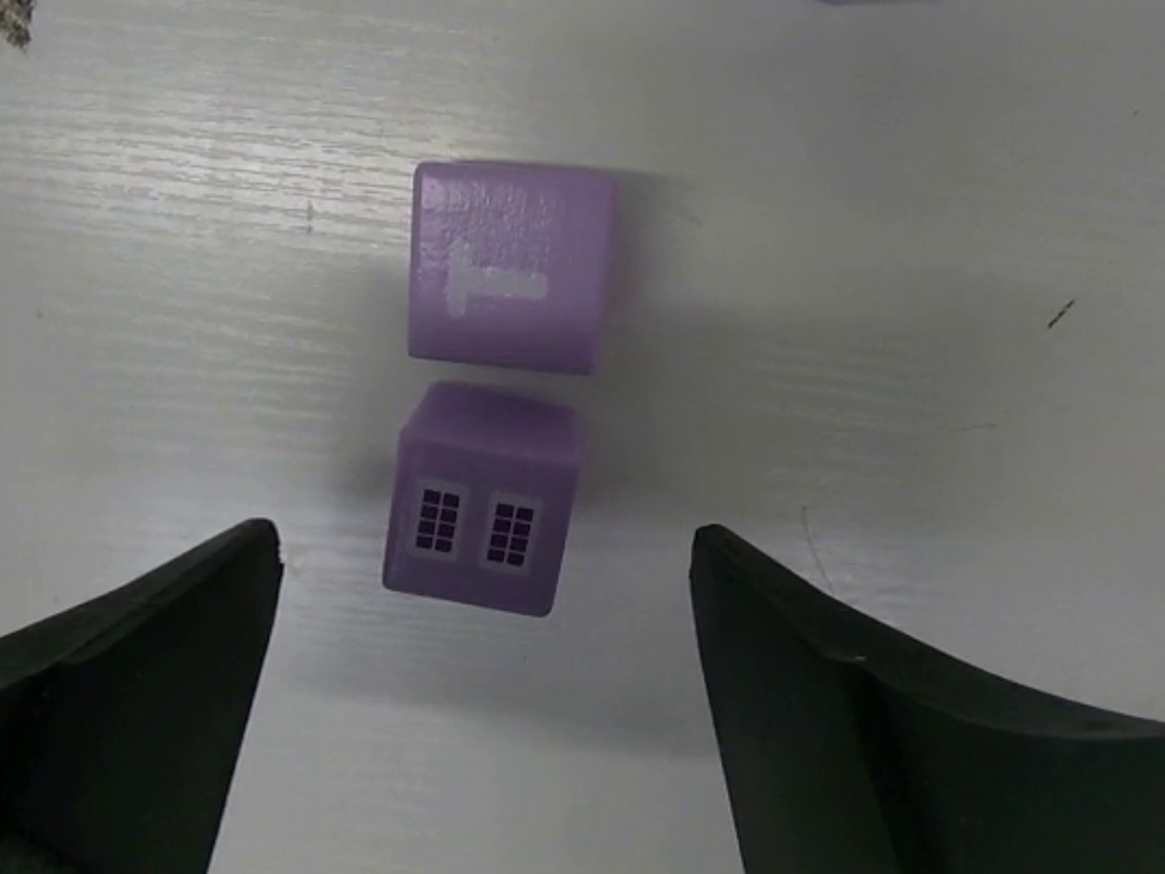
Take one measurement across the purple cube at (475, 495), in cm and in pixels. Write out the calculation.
Physical size ≈ 2.8 cm
Edges: (396, 481), (569, 513)
Size in the image = sqrt((569 - 396)^2 + (513 - 481)^2) = 176 px
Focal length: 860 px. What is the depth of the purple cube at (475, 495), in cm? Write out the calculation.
Distance from the camera = focal length * physical size / size in the image = 860 * 2.8 / 176 = 13.7 cm
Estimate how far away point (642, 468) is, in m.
0.17
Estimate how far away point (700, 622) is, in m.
0.14
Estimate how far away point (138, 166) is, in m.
0.15
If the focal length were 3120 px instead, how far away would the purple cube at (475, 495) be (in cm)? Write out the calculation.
Distance from the camera = focal length * physical size / size in the image = 3120 * 2.8 / 176 = 49.6 cm
